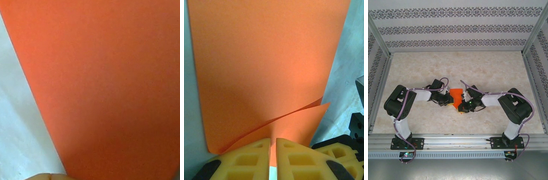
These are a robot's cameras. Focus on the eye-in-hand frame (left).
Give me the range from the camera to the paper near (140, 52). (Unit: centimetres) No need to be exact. 6 centimetres, roughly.
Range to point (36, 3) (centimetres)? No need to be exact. Roughly 7 centimetres.
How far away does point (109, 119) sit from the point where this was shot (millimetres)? Approximately 71 millimetres.
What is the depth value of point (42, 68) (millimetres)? It's roughly 80 millimetres from the lens.
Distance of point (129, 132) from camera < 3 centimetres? nope
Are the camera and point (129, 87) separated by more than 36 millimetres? yep
